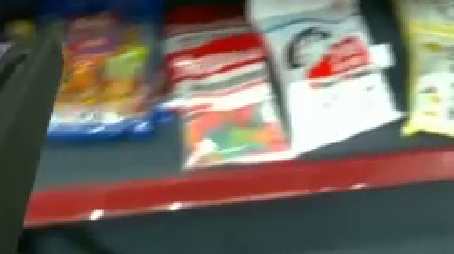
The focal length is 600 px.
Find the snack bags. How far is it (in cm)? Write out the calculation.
Pixel: (305, 78)
Opposite edges: (276, 74), (369, 43)
Size in the image = sqrt((369 - 276)^2 + (74 - 43)^2) = 98 px
True size ≈ 12.3 cm
Distance = focal length * true size / size in the image = 600 * 12.3 / 98 = 75.3 cm
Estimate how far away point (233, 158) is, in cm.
67.3
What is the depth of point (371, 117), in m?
0.70
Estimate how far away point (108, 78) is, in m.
0.72
